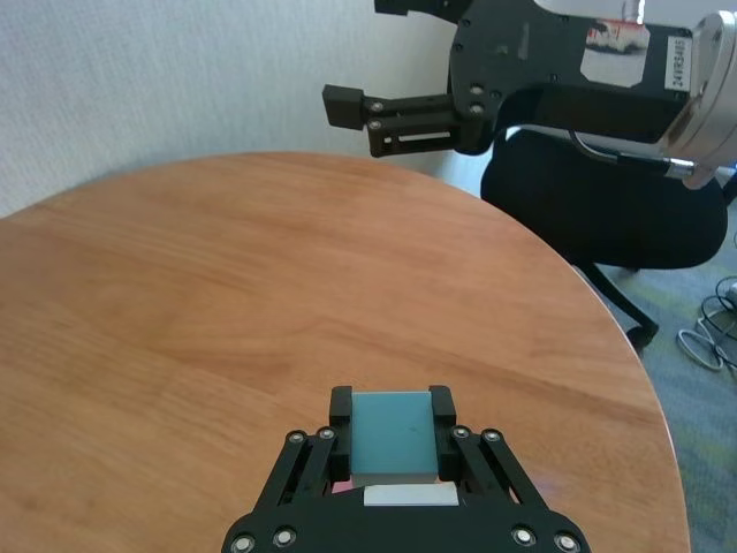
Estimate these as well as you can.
In three-dimensional space, how far apart are the block near (393, 434) and the black office chair near (598, 197)? -> 1.055 m
Estimate the true distance between the point at (719, 532) and the point at (245, 356). -> 1.082 m
Work out how far the block near (393, 434) is from the camera's viewpoint. -> 0.154 m
i need the depth for the black office chair near (598, 197) -> 1.033 m
